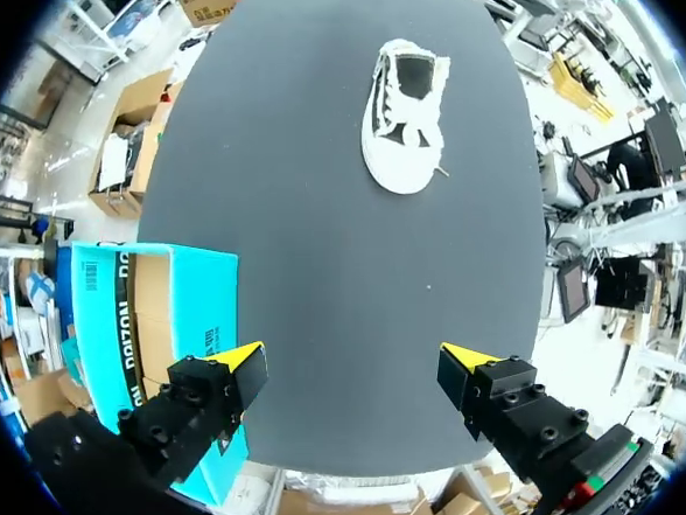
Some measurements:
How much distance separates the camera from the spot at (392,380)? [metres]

Estimated at 0.312 m.

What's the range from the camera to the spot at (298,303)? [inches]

It's about 12.3 in away.

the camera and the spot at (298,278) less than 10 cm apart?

No

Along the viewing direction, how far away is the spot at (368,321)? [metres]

I'd say 0.314 m.

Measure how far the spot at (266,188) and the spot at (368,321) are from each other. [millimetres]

Roughly 224 mm.

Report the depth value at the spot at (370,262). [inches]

That's 12.4 in.

